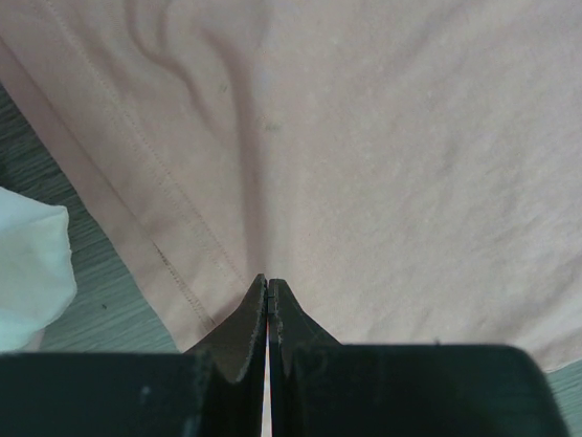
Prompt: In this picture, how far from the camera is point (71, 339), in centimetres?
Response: The depth is 21.9 centimetres.

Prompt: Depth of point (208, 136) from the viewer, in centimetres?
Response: Estimated at 19.4 centimetres.

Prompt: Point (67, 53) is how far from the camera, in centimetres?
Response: Approximately 18.0 centimetres.

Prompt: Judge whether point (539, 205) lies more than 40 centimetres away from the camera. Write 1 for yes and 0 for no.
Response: 0

